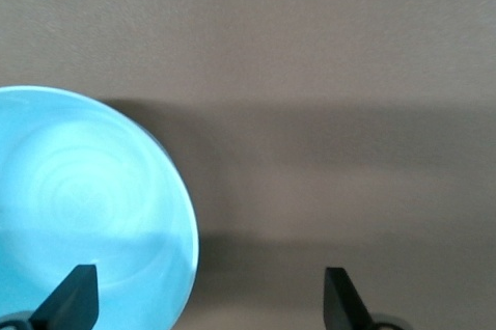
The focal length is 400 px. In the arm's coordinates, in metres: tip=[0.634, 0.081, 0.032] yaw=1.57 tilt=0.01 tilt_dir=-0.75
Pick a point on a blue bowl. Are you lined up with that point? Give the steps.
Blue bowl: pixel (31, 214)
Where the gripper would land: (219, 243)
Offset right in the image ≈ -0.090 m
Offset up in the image ≈ 0.017 m
Image right, in the arm's axes = (cos(yaw), sin(yaw)) = (cos(1.57), sin(1.57)) = (0.001, 1.000)
Image up, in the arm's axes = (-sin(yaw), cos(yaw)) = (-1.000, 0.001)
Move = offset right × image right + offset up × image up = -0.090 × (0.001, 1.000) + 0.017 × (-1.000, 0.001) = (-0.017, -0.090) m
Goal = tip + move = (0.634, 0.081) + (-0.017, -0.090) = (0.617, -0.009) m
Distance to move = √((-0.017)² + (-0.090)²) = 0.092 m
Lined up (within 0.02 m)? 0.092 ≥ 0.02, so no
